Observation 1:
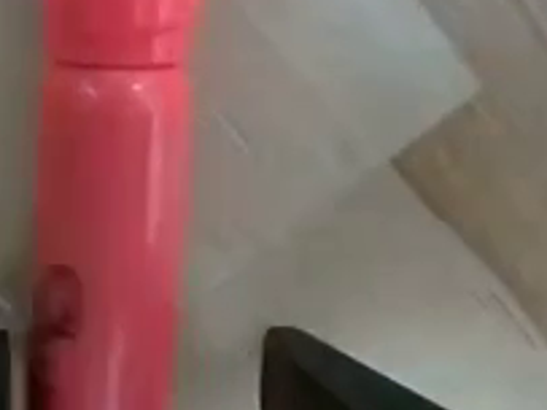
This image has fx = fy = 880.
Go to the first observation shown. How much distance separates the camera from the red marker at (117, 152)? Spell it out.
Three inches
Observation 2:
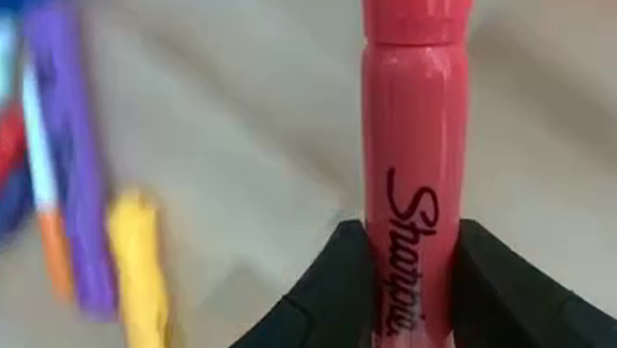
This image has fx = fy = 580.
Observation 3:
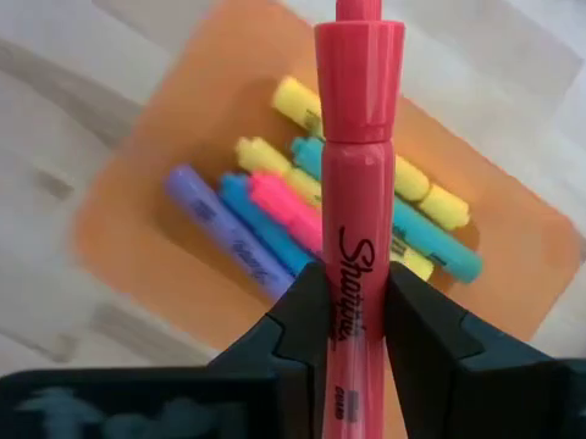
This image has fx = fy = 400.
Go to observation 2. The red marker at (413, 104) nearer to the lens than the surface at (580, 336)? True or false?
False
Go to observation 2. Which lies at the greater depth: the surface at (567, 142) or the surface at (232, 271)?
The surface at (232, 271)
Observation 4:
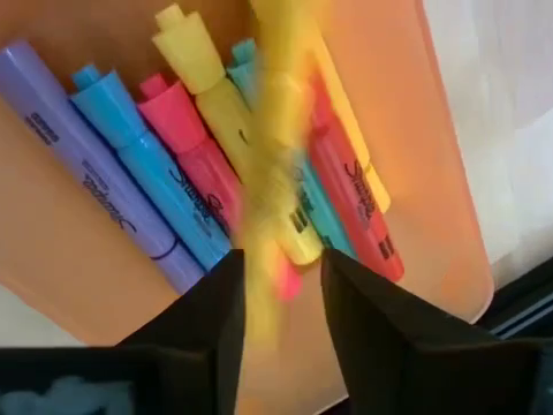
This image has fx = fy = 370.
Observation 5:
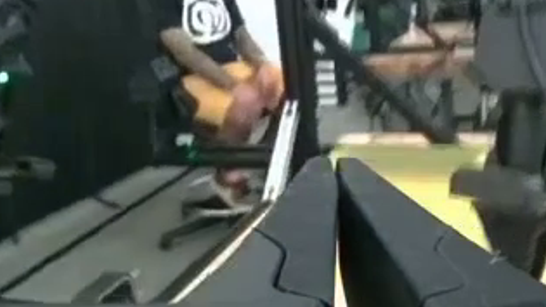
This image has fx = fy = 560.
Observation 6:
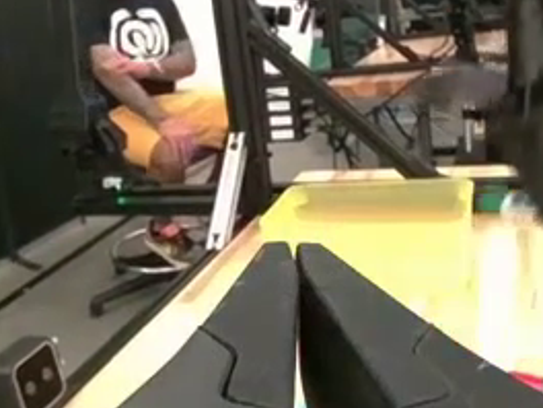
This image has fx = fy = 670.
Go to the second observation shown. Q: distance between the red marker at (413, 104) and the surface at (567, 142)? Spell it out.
Six inches
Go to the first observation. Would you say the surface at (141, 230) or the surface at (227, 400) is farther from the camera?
The surface at (227, 400)
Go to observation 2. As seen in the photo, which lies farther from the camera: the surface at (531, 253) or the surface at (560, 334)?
The surface at (531, 253)
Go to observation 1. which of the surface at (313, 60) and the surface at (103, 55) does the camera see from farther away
The surface at (313, 60)
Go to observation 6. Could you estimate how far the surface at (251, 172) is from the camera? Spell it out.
Thirty-four inches
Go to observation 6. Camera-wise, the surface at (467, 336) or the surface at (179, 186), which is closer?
The surface at (467, 336)
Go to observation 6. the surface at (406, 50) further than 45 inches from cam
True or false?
True
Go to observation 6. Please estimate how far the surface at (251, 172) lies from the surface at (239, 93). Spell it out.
Four inches
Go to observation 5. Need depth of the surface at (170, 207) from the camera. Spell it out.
One hundred thirty-three inches
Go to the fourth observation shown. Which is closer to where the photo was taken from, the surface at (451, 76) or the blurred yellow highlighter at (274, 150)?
The blurred yellow highlighter at (274, 150)
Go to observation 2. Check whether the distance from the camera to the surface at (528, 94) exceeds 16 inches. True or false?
False
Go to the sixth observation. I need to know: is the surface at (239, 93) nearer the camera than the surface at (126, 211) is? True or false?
True
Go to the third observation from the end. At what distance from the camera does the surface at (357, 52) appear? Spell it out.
Six inches
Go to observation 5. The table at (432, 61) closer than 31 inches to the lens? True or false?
False
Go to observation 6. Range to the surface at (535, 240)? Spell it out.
Twenty-seven inches
